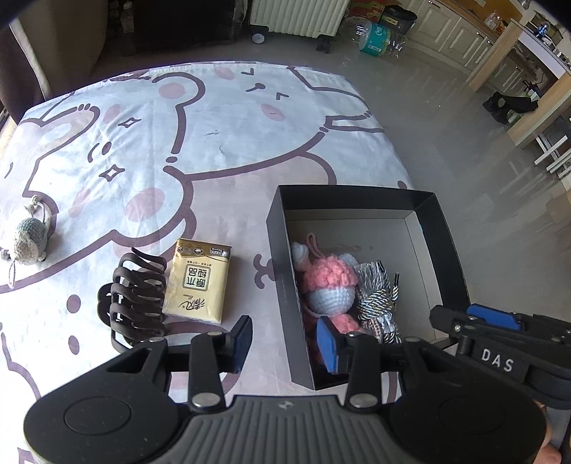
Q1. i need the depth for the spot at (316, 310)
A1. The distance from the camera to the spot at (316, 310) is 10.5 in.

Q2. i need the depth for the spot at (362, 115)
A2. The distance from the camera to the spot at (362, 115) is 17.8 in.

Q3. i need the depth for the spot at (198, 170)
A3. The distance from the camera to the spot at (198, 170) is 11.5 in.

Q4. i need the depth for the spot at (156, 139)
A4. The distance from the camera to the spot at (156, 139) is 10.9 in.

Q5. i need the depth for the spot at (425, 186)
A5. The distance from the camera to the spot at (425, 186) is 29.1 in.

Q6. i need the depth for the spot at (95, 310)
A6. The distance from the camera to the spot at (95, 310) is 8.3 in.

